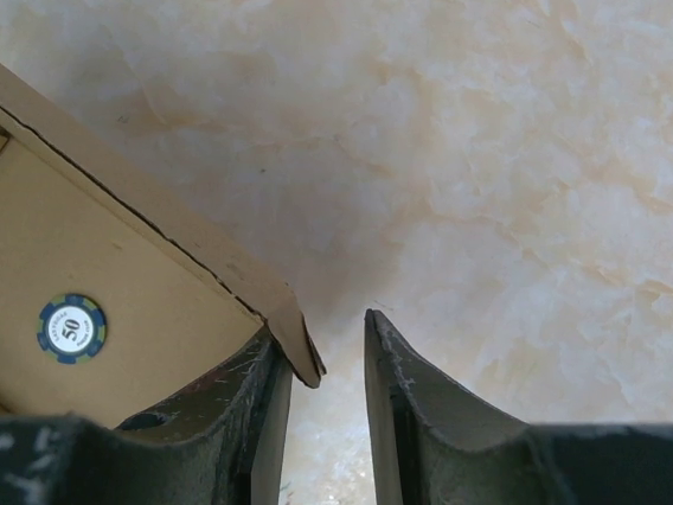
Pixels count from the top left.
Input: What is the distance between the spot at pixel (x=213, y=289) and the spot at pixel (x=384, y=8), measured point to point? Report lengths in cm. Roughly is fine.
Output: Around 19 cm, point to point.
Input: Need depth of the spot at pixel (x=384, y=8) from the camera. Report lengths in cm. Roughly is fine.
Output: Roughly 30 cm.
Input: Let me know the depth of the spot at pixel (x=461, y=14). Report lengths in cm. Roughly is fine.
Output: Looks like 30 cm.
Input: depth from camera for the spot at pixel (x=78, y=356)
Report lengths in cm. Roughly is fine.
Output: Close to 29 cm.
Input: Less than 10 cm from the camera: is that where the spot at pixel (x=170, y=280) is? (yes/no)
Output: No.
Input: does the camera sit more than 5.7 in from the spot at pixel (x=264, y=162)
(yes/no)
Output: Yes.
